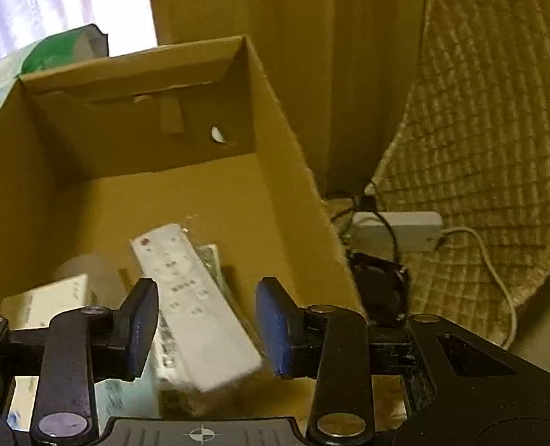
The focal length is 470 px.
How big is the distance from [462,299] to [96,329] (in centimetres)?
71.7

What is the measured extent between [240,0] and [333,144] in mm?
373

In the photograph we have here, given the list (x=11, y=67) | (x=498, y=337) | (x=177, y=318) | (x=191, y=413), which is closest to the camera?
(x=191, y=413)

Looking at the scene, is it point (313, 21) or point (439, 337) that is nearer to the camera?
point (439, 337)

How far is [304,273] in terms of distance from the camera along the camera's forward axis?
0.311 m

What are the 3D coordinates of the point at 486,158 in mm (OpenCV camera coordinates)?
(316, -88, 654)

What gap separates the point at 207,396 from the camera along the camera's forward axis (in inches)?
9.70

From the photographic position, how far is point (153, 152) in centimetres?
44.4

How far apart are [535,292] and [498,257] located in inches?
3.38

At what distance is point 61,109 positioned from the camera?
39.1 centimetres

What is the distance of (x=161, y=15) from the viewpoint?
64.9cm

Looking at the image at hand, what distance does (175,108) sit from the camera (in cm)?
41.4

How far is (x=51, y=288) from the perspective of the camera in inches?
11.17

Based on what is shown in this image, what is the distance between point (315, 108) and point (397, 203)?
0.778ft

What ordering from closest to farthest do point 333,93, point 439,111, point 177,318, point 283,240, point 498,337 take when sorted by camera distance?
point 177,318 → point 283,240 → point 498,337 → point 439,111 → point 333,93

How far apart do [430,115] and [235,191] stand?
1.530 ft

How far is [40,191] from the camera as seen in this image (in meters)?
0.392

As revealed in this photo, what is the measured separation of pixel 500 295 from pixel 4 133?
25.97 inches

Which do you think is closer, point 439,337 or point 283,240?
point 439,337

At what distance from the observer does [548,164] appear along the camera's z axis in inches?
21.06

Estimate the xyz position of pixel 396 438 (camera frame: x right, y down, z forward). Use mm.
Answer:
(17, 29, 59)

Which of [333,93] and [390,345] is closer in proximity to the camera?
[390,345]

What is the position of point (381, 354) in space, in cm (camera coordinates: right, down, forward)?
(2.2, 2.7, 9.3)
